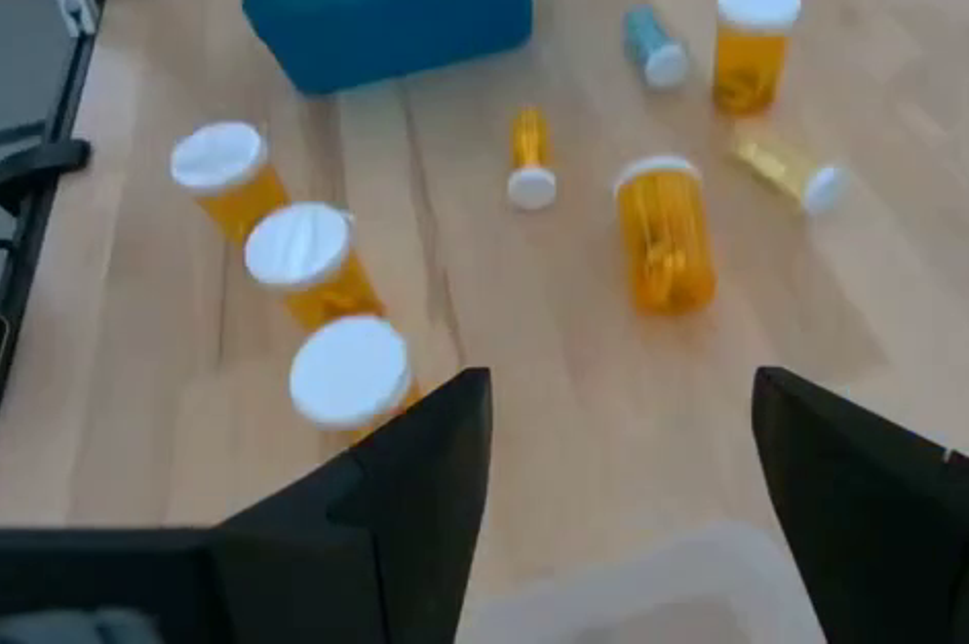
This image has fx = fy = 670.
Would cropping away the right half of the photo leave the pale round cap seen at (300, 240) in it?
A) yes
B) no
A
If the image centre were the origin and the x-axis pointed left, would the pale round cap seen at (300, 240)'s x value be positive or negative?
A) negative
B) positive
B
